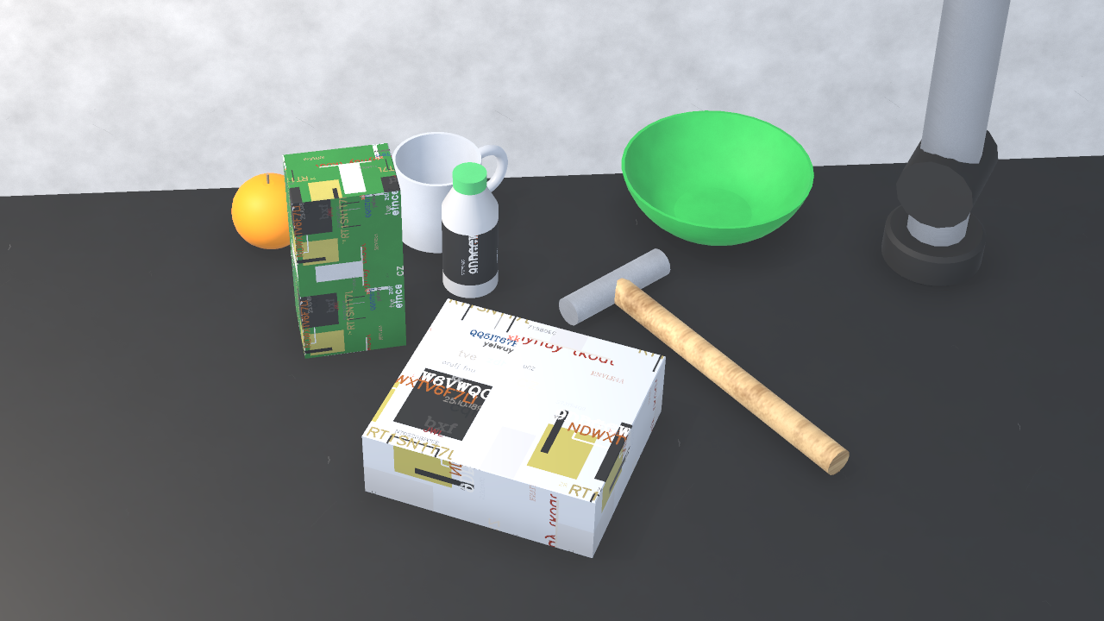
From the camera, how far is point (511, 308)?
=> Around 1.74 m.
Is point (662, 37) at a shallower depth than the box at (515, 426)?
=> No.
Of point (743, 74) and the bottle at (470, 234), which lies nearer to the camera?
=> The bottle at (470, 234).
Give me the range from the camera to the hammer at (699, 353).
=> Around 1.67 m.
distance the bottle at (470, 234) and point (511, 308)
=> Around 0.08 m.
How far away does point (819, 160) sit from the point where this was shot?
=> Around 2.34 m.
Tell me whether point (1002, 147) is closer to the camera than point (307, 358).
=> No.
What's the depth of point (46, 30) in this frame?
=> Around 2.12 m.
